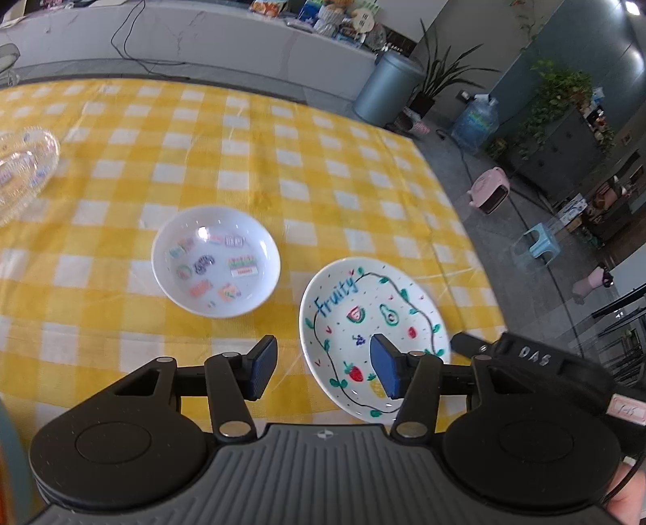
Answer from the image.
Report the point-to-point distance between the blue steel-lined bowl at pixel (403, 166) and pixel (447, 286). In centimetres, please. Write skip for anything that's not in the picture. skip
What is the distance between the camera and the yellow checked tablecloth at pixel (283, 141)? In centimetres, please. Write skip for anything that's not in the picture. 32.8 centimeters
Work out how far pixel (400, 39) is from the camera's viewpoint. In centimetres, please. 133.0 centimeters
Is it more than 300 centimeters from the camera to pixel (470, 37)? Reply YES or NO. NO
